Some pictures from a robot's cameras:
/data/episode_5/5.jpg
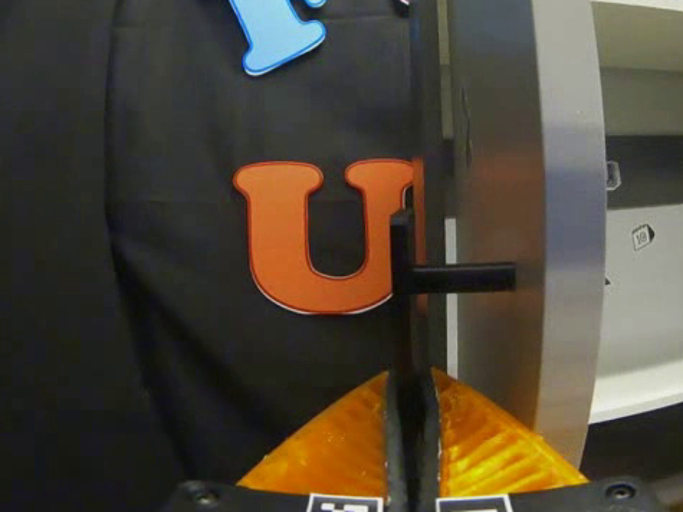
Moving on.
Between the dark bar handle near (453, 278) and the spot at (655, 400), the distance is 39.4 centimeters.
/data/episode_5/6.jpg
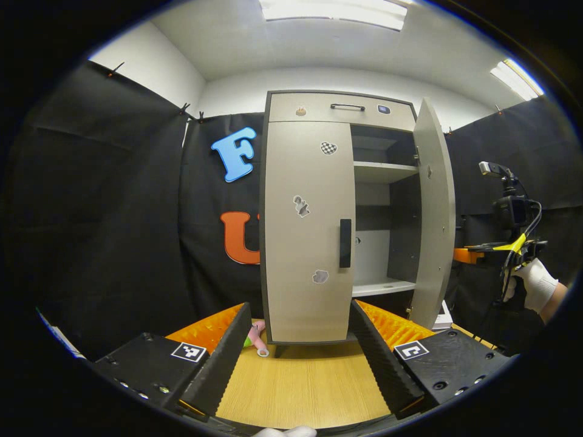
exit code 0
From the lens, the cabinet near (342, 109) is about 51.0 centimeters away.
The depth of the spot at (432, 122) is 32.9 centimeters.
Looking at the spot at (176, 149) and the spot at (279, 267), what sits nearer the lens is the spot at (279, 267).
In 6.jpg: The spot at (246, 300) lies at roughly 95.2 centimeters from the camera.
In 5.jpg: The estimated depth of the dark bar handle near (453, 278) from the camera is 12.3 centimeters.
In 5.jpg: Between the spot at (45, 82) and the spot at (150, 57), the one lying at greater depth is the spot at (150, 57).
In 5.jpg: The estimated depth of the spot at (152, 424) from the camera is 79.5 centimeters.
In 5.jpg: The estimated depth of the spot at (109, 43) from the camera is 72.5 centimeters.
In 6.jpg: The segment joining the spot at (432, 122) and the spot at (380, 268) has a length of 70.3 centimeters.
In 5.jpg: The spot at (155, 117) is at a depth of 75.3 centimeters.
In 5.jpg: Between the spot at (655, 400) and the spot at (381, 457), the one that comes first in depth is the spot at (381, 457).
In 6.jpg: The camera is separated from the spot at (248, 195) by 98.3 centimeters.
